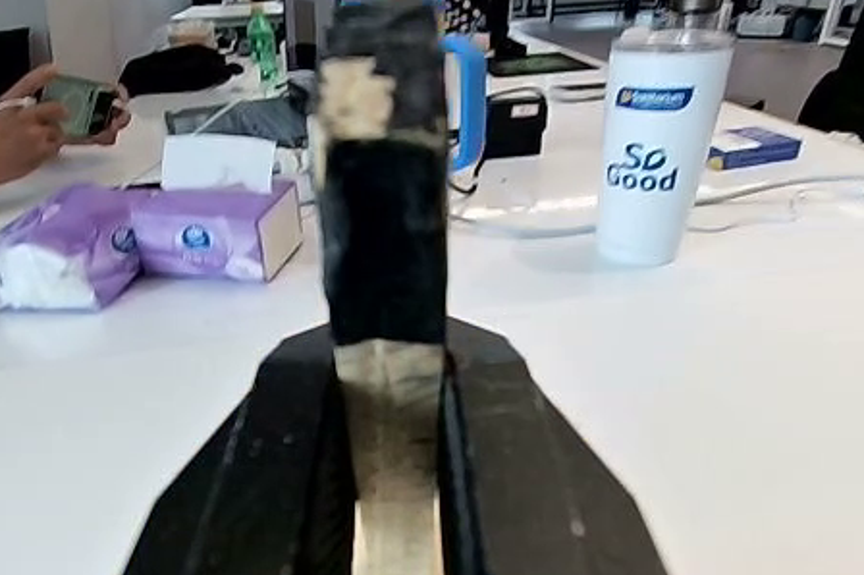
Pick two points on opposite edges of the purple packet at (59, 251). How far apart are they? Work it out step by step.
Physical size ≈ 10.5 cm
Edges: (59, 191), (59, 309)
Size in the image = 309 - 191 = 118 px
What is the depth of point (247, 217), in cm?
48.8
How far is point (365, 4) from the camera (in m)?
0.065
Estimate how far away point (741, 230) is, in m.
0.534
